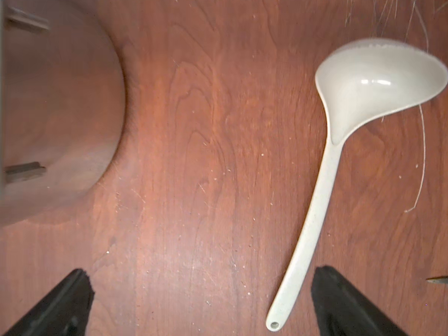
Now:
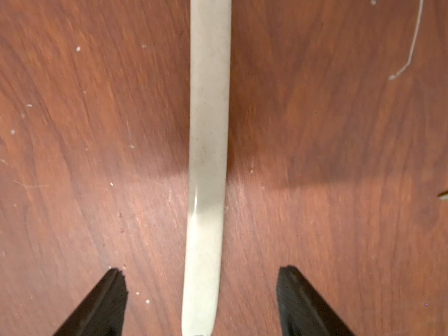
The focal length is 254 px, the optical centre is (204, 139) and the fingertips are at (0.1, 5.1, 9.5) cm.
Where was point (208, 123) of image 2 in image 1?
[319, 205]
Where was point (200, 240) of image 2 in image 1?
[299, 260]
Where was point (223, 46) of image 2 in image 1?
[332, 176]
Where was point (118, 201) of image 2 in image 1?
[254, 228]
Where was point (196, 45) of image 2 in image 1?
[322, 173]
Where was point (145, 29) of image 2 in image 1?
[295, 156]
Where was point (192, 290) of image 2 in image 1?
[284, 288]
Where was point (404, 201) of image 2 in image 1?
[407, 276]
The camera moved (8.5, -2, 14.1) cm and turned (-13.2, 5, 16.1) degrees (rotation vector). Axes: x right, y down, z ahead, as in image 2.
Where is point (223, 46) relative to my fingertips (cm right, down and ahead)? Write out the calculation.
In image 1: (332, 176)
Lens distortion: small
Without the rotation = (332, 176) rotated by (13.2, -5, -16.1) degrees = (303, 85)
Parallax in x = 303 - 223 = 80 px
Pixels from centre = 303 - 204 = 99 px
Depth = (focal length * move right - pixels from centre * move ahead) / parallax = (254 * 8.5 - 99 * 14.1) / 80 = (2159 - 1395.9) / 80 = 763.1 / 80 = 9.5 cm
Right of the camera ~ 0.7 cm
Down from the camera ~ -3.2 cm
From the fingertips = (right, down, depth) - fingertips = (0.7, -3.2, 9.5) - (0.1, 5.1, 9.5) = (0.6, -8.3, 0.0) cm
If I closed now, would that point be between the fingertips? no
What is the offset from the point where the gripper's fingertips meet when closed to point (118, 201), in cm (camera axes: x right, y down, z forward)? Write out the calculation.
In image 1: (254, 228)
Lens distortion: small
Without the rotation = (254, 228) rotated by (13.2, -5, -16.1) degrees = (243, 153)
Parallax in x = 243 - 118 = 125 px
Pixels from centre = 243 - 204 = 39 px
Depth = (focal length * move right - pixels from centre * move ahead) / parallax = (254 * 8.5 - 39 * 14.1) / 125 = (2159 - 549.9) / 125 = 1609.1 / 125 = 12.9 cm
Right of the camera ~ -4.4 cm
Down from the camera ~ 2.9 cm
From the fingertips = (right, down, depth) - fingertips = (-4.4, 2.9, 12.9) - (0.1, 5.1, 9.5) = (-4.5, -2.2, 3.4) cm
If I closed now, would that point be between the fingertips? no
